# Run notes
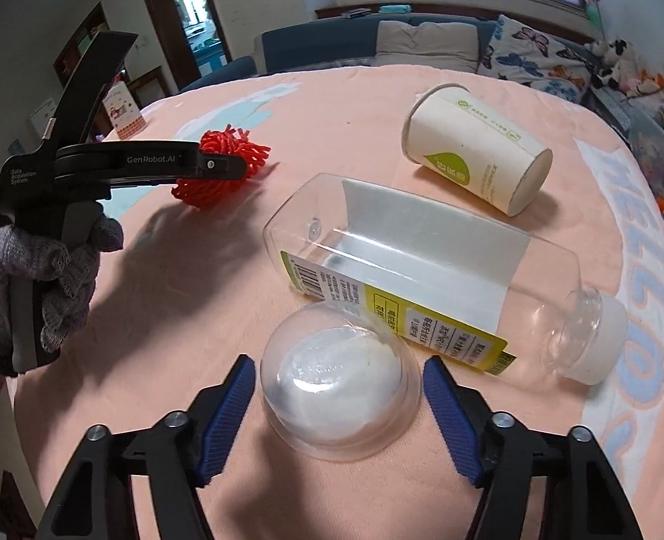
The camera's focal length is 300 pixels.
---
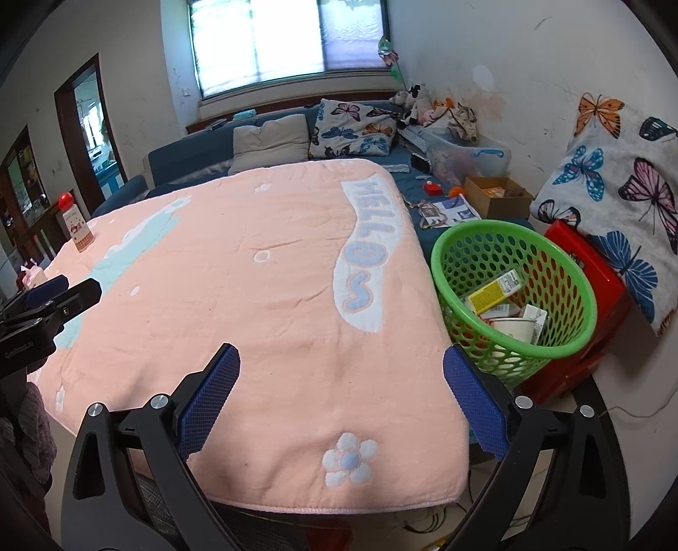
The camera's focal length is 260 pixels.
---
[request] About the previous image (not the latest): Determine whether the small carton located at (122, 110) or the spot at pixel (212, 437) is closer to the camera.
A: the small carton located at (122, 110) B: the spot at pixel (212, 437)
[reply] B
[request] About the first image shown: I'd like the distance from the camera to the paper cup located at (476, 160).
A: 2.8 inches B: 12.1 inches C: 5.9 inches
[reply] C
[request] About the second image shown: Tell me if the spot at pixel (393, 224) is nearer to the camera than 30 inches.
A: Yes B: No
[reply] A
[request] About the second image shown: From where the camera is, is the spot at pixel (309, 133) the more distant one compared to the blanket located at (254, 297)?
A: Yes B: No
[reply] A
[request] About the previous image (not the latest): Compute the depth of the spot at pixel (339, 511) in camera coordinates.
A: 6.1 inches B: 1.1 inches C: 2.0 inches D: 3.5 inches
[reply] D
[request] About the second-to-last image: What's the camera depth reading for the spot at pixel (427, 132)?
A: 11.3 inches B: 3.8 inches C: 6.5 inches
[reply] C
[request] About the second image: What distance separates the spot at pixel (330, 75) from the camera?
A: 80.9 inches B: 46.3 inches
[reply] A
